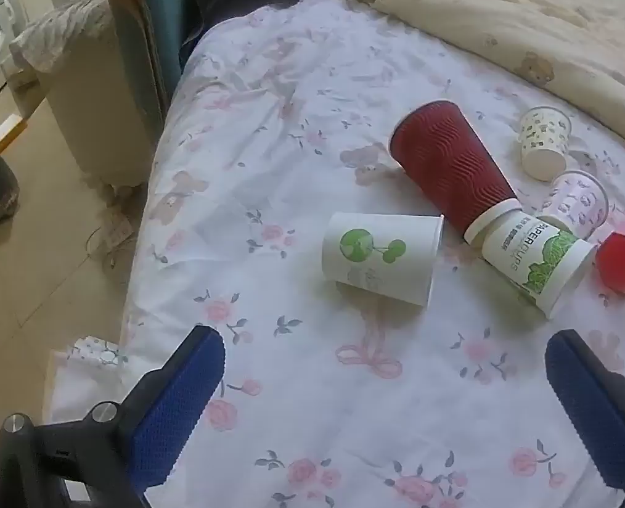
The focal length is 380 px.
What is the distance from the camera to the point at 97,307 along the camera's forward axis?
85.3 centimetres

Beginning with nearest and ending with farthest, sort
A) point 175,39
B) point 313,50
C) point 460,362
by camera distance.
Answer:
point 460,362 → point 175,39 → point 313,50

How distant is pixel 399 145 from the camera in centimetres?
34.3

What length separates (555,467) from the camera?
0.647 ft

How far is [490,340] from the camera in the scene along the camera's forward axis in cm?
27.0

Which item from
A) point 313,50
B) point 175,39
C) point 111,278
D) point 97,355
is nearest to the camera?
point 175,39

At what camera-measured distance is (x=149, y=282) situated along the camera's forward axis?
28.7cm

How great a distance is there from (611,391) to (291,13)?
0.778 m

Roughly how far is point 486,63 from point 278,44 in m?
0.344

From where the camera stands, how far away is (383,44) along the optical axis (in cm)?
55.3

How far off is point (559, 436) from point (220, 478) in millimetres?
235

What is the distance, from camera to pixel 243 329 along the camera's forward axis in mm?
275

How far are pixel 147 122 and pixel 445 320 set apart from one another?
1.706 feet

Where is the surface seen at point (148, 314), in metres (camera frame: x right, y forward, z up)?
(-0.127, 0.269, -0.047)

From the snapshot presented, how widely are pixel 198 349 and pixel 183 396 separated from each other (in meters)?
0.016

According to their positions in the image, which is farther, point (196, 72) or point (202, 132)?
point (196, 72)

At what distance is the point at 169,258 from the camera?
29.6 centimetres

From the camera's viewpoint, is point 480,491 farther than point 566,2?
No

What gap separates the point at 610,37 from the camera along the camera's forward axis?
0.535 metres

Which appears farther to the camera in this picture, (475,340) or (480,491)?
(475,340)

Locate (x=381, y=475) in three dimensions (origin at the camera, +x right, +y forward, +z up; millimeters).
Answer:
(38, 211, -143)

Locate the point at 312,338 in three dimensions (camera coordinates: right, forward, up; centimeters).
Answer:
(-0.1, 27.4, -6.2)

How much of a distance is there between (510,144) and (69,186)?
1.286 metres
